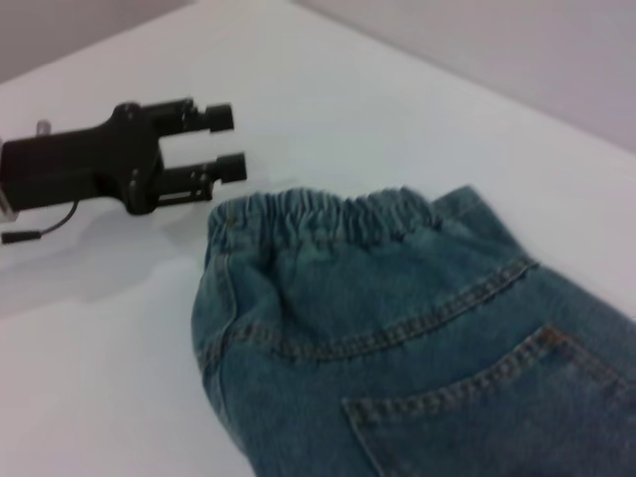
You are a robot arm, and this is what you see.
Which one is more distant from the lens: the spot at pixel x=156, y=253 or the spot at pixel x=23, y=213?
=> The spot at pixel x=23, y=213
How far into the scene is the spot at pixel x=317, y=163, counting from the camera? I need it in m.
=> ~0.468 metres
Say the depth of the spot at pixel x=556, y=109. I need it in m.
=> ~0.458 metres
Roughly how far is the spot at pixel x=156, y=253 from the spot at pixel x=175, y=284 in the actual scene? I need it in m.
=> ~0.039 metres
